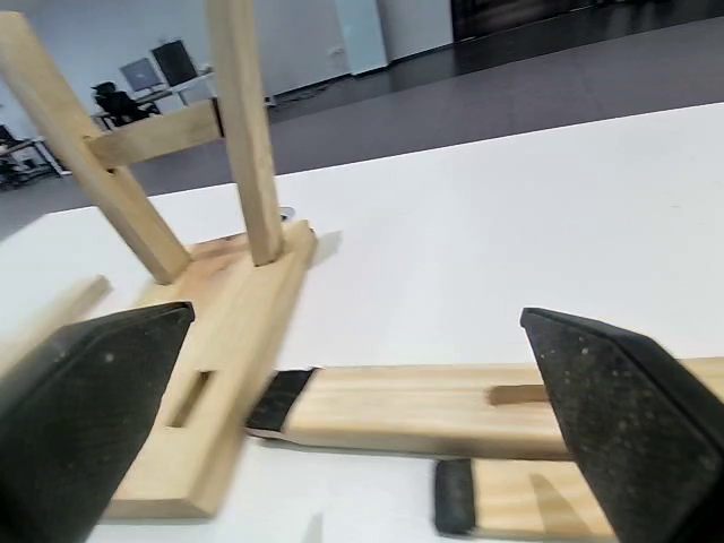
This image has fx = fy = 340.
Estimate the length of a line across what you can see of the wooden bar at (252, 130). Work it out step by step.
Real span ~ 3.2 cm
Endpoints: (225, 134), (268, 128)
Span in the image = sqrt((268 - 225)**2 + (134 - 128)**2) = 43 px
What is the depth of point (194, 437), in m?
0.170
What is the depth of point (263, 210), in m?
0.266
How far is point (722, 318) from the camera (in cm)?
16.2
